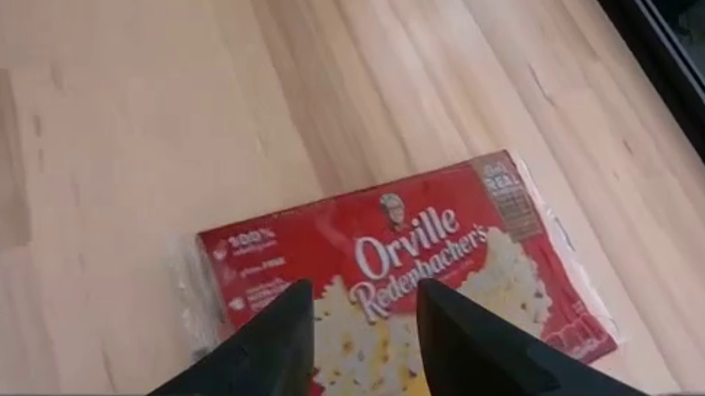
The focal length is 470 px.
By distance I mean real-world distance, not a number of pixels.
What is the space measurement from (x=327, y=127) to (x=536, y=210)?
10.9 cm

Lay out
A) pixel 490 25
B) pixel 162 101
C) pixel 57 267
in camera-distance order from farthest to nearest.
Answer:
pixel 490 25
pixel 162 101
pixel 57 267

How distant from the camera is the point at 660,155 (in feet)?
1.03

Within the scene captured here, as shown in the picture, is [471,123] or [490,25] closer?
[471,123]

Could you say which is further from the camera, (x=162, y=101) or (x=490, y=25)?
(x=490, y=25)

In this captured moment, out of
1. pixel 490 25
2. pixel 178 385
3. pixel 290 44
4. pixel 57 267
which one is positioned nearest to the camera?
pixel 178 385

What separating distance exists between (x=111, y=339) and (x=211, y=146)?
0.09 meters

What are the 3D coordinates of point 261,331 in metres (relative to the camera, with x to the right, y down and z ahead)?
(-0.015, 0.022, 0.075)

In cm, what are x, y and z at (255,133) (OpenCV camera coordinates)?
(-4.3, -2.8, 20.5)

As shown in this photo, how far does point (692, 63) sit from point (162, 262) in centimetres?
36.4

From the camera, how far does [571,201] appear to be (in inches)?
10.36

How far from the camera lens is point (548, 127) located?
28.2 cm

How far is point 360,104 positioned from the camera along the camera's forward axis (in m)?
0.23

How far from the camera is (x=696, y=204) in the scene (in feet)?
1.01

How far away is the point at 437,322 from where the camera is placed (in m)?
0.09

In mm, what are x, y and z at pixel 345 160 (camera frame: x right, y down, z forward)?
(-3, -17, 217)

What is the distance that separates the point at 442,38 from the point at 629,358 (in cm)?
19.5

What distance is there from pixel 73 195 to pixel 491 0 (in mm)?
273

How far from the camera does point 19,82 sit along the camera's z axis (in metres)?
0.17

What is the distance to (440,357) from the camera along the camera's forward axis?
0.09 metres

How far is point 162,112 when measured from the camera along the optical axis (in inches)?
7.57

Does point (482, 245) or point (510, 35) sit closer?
point (482, 245)

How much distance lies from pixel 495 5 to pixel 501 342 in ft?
0.95
